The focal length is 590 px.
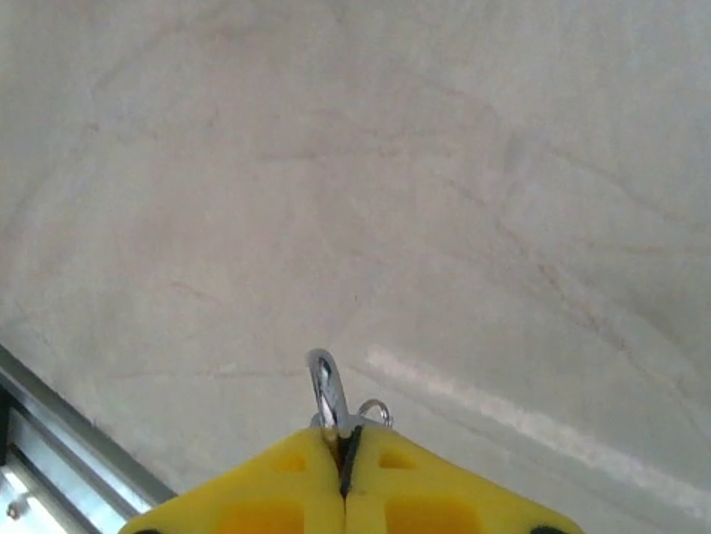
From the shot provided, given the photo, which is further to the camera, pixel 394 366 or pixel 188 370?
pixel 188 370

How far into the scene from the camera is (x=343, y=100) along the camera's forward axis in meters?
0.19

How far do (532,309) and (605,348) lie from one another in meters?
0.02

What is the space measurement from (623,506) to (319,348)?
103 mm

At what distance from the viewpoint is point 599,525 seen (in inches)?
6.11

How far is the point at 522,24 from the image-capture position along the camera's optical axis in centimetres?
15.7

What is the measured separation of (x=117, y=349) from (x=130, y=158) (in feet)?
0.31

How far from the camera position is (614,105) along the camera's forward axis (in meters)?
0.15

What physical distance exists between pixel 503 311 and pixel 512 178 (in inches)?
1.46

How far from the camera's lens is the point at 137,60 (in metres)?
0.26

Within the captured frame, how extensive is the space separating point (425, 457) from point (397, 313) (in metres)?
0.11

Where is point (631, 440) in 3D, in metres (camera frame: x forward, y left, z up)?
(0.149, -0.069, -0.043)

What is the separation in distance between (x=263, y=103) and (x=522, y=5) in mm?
100

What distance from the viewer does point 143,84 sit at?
0.26 metres

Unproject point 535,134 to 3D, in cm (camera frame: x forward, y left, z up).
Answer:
(15.8, -4.8, 3.6)

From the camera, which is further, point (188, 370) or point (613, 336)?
point (188, 370)

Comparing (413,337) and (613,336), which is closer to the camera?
(613,336)

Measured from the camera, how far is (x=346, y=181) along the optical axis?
19.6 centimetres

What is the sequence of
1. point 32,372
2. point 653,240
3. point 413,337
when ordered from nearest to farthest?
point 653,240 < point 413,337 < point 32,372

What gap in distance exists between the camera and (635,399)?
148 millimetres

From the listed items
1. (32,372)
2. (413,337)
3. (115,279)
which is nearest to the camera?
(413,337)

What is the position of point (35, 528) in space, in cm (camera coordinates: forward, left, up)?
(34.9, 19.3, -15.7)

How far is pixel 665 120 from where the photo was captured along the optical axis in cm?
13.9
